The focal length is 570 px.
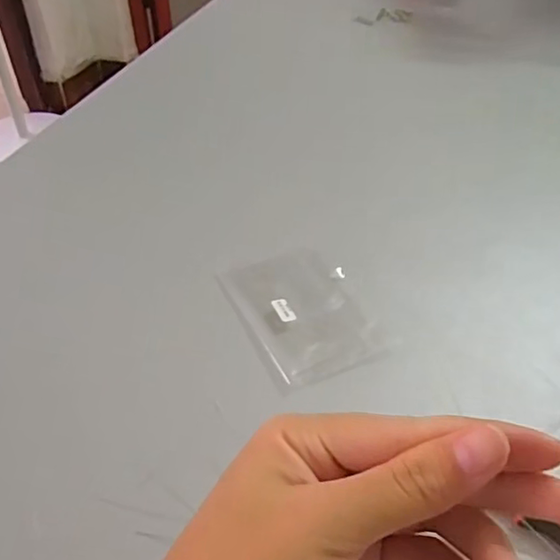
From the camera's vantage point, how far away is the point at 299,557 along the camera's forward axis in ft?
0.474

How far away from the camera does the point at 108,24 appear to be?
1.971m

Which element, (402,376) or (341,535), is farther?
(402,376)

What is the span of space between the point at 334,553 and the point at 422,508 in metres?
0.026

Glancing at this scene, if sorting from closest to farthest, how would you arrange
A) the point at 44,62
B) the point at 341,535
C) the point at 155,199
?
the point at 341,535, the point at 155,199, the point at 44,62

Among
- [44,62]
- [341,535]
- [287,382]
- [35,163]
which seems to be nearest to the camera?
[341,535]

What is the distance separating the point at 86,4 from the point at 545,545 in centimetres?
208.4

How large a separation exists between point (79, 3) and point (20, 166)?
5.438 feet

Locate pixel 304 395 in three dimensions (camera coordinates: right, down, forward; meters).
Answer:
(0.013, 0.063, 0.312)

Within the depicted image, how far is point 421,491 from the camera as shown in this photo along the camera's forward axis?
151 millimetres

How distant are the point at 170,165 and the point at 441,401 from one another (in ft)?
1.259

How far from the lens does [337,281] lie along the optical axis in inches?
14.80

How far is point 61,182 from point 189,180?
127 mm

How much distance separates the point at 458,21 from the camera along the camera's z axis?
727 mm

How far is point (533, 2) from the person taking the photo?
74.4 centimetres

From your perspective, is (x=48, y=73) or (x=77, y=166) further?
(x=48, y=73)

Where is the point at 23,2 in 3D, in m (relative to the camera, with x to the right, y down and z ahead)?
(-0.795, -0.861, 1.761)

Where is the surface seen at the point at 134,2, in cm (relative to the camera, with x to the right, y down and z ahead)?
(-51.0, -97.6, 199.5)

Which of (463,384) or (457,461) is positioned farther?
(463,384)

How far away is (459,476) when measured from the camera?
0.151 meters

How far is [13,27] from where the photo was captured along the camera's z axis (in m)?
1.790

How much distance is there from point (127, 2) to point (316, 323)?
1.991 meters

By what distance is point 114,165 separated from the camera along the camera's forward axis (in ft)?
1.817
